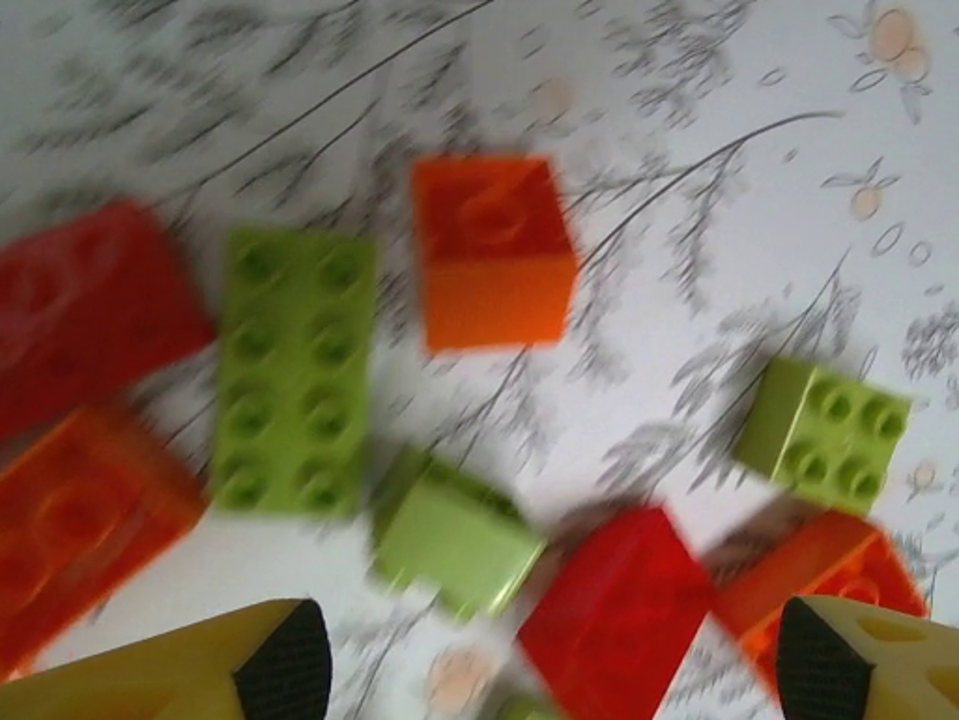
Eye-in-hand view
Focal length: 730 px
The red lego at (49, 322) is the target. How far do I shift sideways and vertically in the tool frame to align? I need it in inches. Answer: 3.7 inches left, 0.8 inches up
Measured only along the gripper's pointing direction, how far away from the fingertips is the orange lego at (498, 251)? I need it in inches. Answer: roughly 2.8 inches
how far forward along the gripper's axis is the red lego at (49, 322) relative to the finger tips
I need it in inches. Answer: roughly 2.2 inches
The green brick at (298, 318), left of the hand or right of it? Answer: left
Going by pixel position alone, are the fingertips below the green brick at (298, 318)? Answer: yes
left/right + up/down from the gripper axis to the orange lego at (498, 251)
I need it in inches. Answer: 0.4 inches left, 1.1 inches up
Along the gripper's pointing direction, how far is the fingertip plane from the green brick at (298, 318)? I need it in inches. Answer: roughly 2.9 inches
